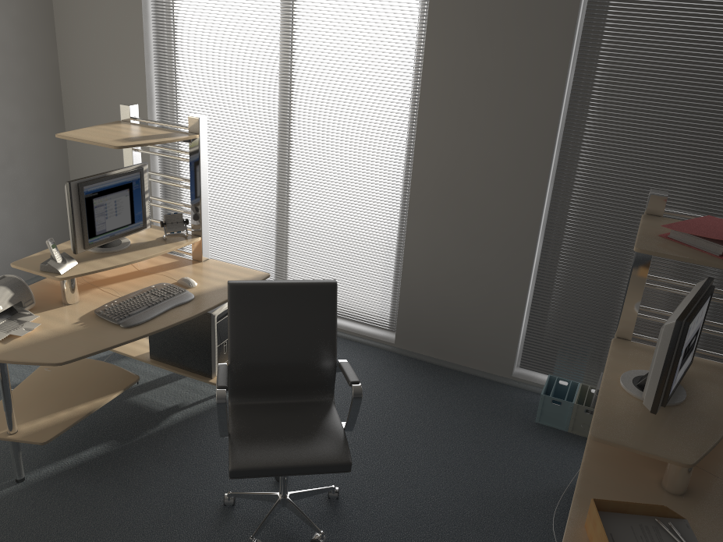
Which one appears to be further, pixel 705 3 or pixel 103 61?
pixel 103 61

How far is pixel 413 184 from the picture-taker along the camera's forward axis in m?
4.22

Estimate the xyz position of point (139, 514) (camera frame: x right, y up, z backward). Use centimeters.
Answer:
(-101, -111, -313)

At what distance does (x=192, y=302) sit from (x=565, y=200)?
214cm

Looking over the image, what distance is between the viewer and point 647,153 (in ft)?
12.1

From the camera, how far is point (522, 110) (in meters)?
3.81

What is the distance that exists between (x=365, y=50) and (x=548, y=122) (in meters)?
1.17

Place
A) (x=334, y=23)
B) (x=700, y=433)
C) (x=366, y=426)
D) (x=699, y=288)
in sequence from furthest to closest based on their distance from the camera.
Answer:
(x=334, y=23) > (x=366, y=426) > (x=699, y=288) > (x=700, y=433)

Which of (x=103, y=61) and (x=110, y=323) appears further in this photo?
(x=103, y=61)

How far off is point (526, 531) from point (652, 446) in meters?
1.04

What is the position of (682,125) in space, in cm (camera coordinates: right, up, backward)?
(165, 75, -359)

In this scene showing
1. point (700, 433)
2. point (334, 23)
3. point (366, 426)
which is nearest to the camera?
point (700, 433)

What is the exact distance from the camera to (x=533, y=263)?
4133 millimetres

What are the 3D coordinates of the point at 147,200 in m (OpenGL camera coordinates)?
(-1.18, 0.39, -3.80)

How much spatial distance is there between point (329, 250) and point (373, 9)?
1.56m

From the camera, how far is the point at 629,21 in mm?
3524

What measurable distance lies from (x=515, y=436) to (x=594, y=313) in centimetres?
87

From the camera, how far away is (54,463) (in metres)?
3.40

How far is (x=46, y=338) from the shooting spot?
308cm

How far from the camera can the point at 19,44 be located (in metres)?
4.71

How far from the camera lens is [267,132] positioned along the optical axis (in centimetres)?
473

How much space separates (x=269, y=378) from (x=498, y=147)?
1878 mm

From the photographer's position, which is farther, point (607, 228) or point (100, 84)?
point (100, 84)
